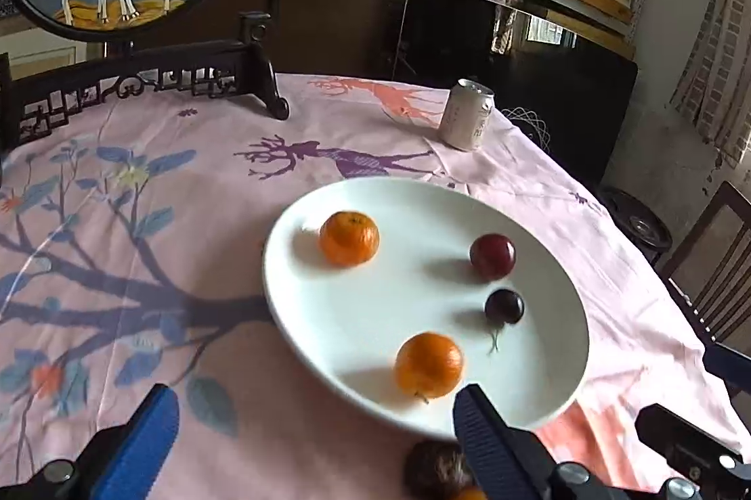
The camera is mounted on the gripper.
Q1. i need the depth for the white plate
A1. ~11.2in

Q2. i wonder if the tangerine at pixel 346,236 is wider than 3.5in
A2. No

Q3. How much distance lies between the tangerine at pixel 346,236 and the white plate at pixel 346,321, point to point?
A3. ~2.5in

